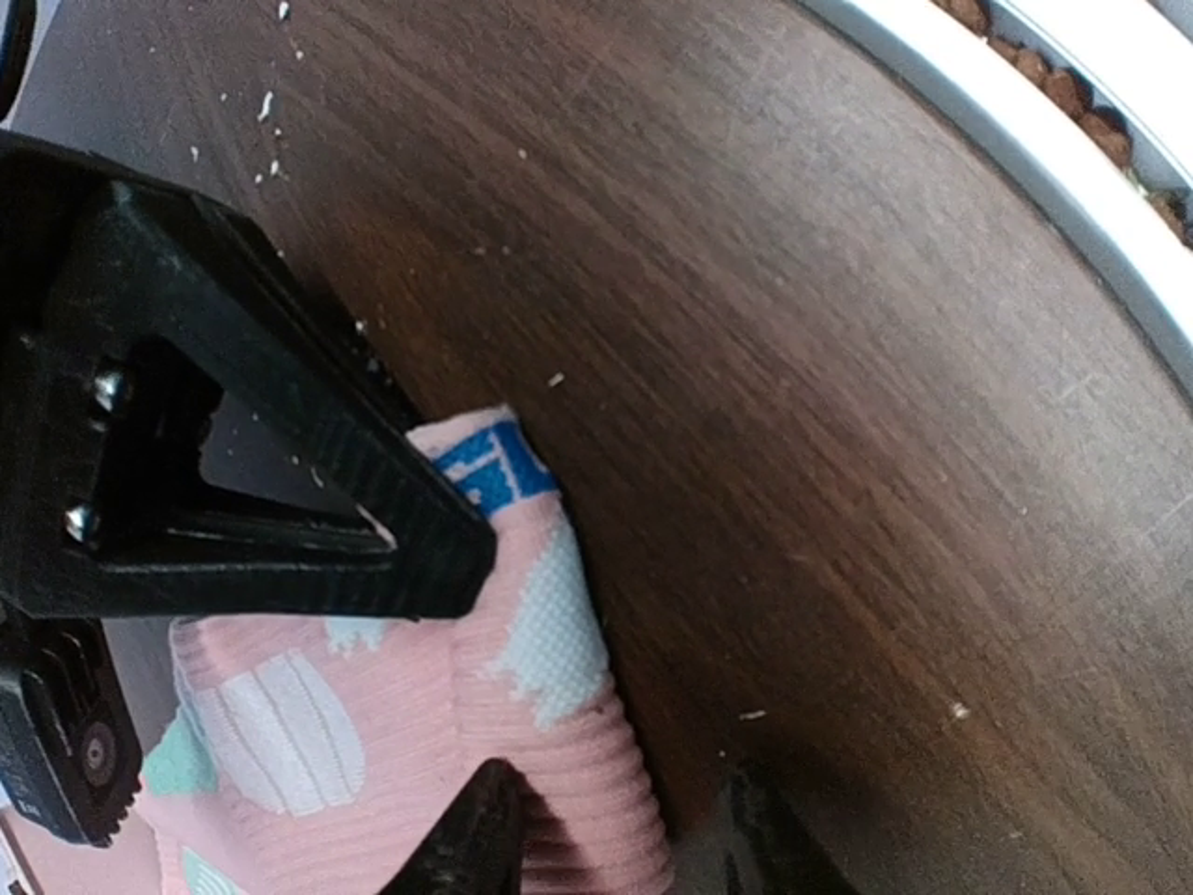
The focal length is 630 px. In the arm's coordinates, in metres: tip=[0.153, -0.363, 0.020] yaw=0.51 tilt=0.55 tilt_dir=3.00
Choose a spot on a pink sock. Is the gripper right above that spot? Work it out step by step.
Pink sock: at (325, 737)
Where the gripper would land: (619, 791)
Gap right in the picture ≈ -0.075 m
Gap up in the picture ≈ -0.013 m (as if seen from straight overhead; perspective puts the point's pixel above the landing spot)
Picture right, in the arm's axes = (cos(yaw), sin(yaw)) = (cos(0.51), sin(0.51)) = (0.873, 0.488)
Picture up, in the arm's axes = (-sin(yaw), cos(yaw)) = (-0.488, 0.873)
Move = gap right × picture right + gap up × picture up = -0.075 × (0.873, 0.488) + (-0.013) × (-0.488, 0.873) = (-0.059, -0.048) m
New position = tip + move = (0.153, -0.363) + (-0.059, -0.048) = (0.094, -0.411) m
Length of the move = √((-0.059)² + (-0.048)²) = 0.076 m
Lined up (within 0.02 m)? 0.076 ≥ 0.02, so no
